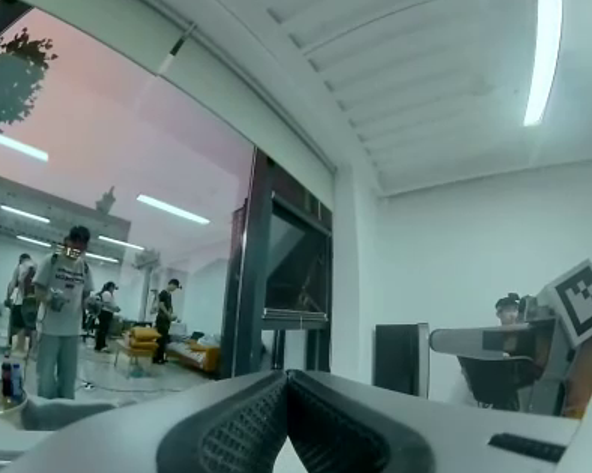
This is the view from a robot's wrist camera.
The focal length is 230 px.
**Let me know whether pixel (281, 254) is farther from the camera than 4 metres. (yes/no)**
No.

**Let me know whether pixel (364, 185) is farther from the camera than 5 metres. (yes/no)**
No.

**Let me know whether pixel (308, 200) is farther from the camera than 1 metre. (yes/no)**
Yes.

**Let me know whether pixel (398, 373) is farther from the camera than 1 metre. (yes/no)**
Yes.

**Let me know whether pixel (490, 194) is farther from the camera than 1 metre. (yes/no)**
Yes.

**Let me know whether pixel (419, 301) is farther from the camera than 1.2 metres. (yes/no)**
Yes.

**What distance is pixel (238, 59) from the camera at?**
Approximately 1.35 metres.

